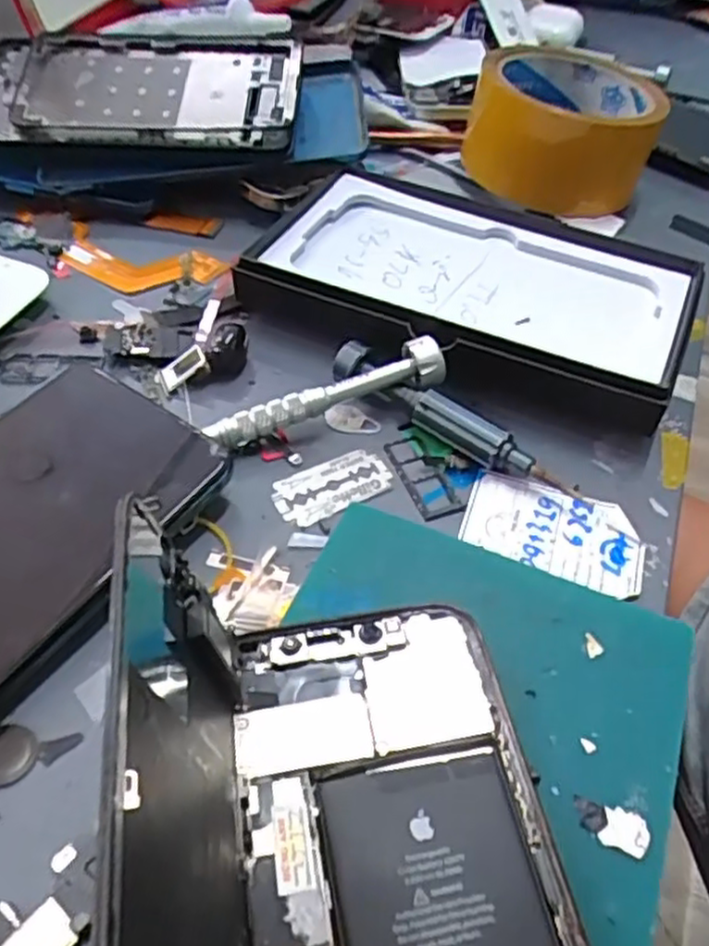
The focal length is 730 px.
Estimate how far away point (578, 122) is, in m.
0.371
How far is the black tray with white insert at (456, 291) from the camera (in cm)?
31.6
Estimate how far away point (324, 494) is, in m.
0.254
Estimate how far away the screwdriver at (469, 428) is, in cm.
26.7
